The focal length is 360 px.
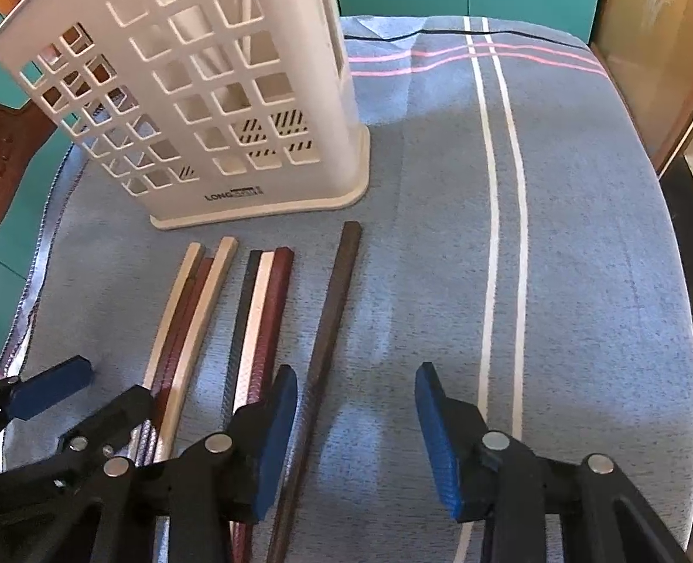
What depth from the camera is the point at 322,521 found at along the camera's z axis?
0.11m

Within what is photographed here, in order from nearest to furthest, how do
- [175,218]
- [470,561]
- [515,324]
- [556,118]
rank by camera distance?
1. [470,561]
2. [515,324]
3. [556,118]
4. [175,218]

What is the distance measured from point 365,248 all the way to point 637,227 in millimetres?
128

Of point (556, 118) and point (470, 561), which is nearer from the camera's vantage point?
point (470, 561)

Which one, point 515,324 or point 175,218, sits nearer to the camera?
point 515,324

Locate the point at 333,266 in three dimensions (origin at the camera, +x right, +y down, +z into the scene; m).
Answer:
(-0.006, -0.006, 0.156)

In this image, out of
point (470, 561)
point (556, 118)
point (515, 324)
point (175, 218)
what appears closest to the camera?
point (470, 561)

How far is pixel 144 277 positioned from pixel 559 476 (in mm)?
205

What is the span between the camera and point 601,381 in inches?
4.22

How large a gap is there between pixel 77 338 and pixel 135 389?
0.08m

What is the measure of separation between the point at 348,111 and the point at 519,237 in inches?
3.65

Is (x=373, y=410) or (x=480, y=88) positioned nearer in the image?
(x=373, y=410)

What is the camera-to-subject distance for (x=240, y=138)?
136 millimetres

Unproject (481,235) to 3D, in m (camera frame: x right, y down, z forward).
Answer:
(0.058, -0.020, 0.146)

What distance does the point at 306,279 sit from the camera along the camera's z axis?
158 millimetres

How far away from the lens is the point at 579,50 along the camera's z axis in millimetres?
175

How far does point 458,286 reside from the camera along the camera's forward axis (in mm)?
141

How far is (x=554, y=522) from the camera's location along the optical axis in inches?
3.53

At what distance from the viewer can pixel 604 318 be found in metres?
0.12

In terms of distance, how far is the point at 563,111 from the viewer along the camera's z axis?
155 mm

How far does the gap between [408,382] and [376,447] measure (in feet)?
0.09

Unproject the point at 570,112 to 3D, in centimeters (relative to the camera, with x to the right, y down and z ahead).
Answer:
(12.2, -9.3, 15.4)

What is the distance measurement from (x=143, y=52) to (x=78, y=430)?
141 millimetres
